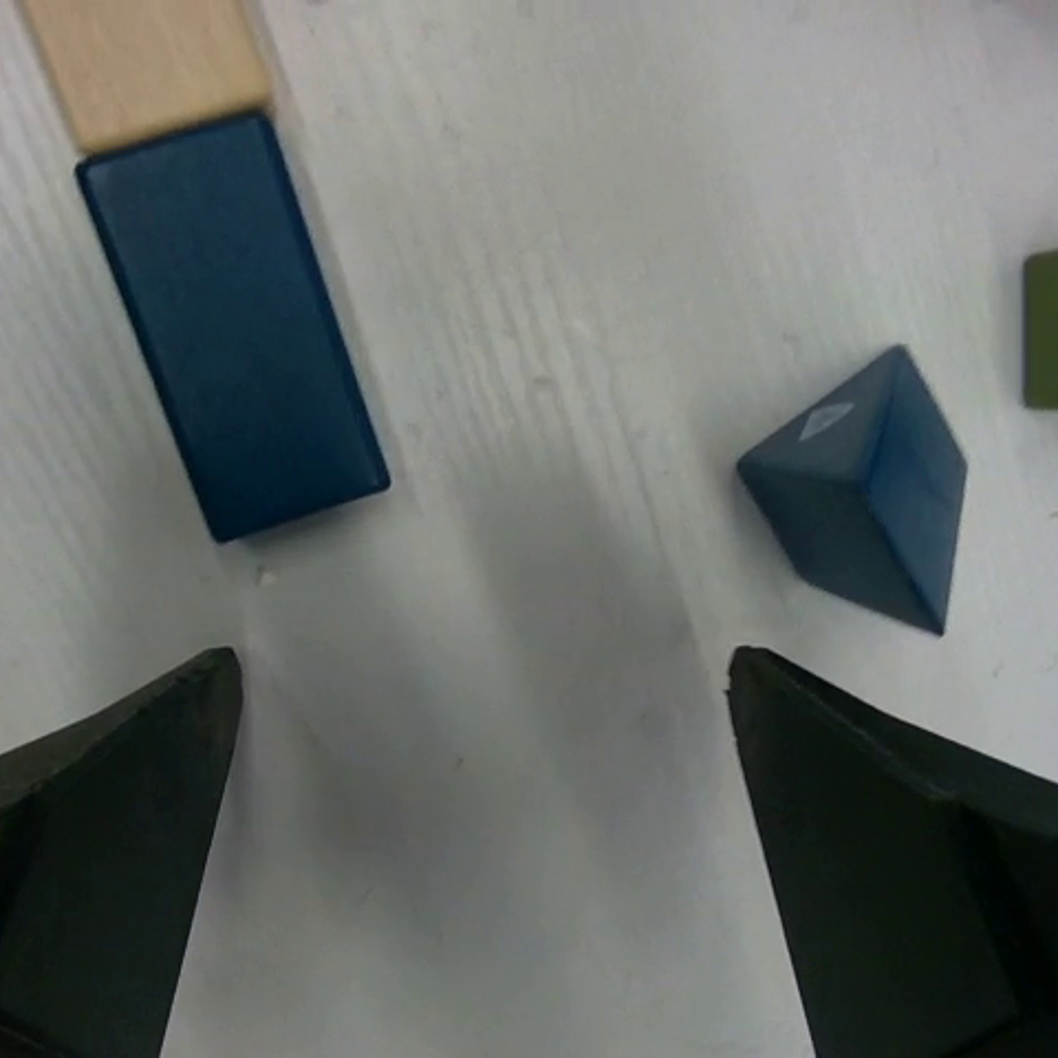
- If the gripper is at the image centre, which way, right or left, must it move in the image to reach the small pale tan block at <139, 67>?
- Left.
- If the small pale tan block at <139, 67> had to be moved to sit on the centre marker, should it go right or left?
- Right.
